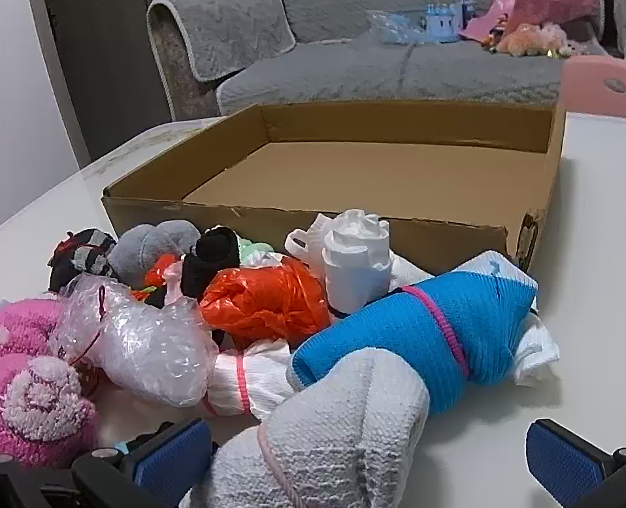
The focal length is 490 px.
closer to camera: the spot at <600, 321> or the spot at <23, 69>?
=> the spot at <600, 321>
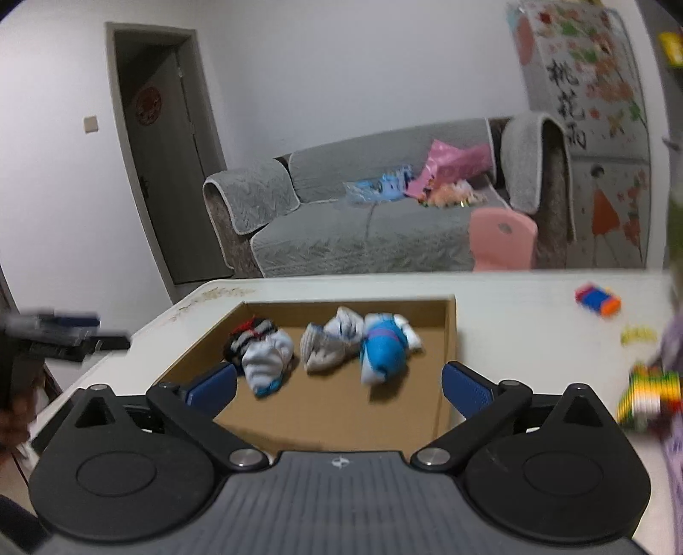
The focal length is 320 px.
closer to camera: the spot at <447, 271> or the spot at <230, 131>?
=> the spot at <447, 271>
